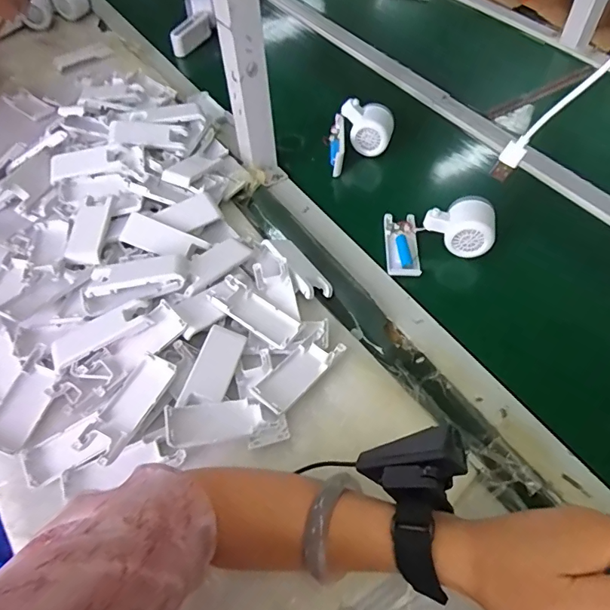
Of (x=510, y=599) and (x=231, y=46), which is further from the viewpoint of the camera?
(x=231, y=46)

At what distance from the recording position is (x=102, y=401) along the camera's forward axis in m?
0.433

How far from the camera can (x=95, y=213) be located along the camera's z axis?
561 mm

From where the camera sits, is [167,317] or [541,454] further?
[167,317]

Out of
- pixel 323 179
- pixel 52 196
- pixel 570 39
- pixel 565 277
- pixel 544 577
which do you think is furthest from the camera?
pixel 570 39

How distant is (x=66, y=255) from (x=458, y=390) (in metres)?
0.450

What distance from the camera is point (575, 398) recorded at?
1.758 feet

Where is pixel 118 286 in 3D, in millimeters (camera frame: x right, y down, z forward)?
(-196, -19, 491)

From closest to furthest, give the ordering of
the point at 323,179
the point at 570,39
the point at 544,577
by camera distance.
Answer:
the point at 544,577 → the point at 323,179 → the point at 570,39

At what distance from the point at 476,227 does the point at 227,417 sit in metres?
0.363

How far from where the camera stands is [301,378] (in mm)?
448

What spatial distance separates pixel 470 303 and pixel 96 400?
45.1 centimetres

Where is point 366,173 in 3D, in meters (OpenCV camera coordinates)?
(0.097, -0.203, 0.721)

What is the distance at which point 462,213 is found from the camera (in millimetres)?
562

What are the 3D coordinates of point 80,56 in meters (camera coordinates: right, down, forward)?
(-0.410, -0.454, 0.886)

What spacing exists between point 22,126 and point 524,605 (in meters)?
0.936

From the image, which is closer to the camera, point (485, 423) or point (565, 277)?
point (485, 423)

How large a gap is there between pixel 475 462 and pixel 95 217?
49.4 cm

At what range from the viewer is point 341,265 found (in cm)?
55.0

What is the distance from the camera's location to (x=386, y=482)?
29.2 centimetres

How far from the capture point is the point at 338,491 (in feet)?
0.999

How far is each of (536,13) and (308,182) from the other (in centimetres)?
69.6

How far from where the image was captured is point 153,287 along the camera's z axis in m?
0.489
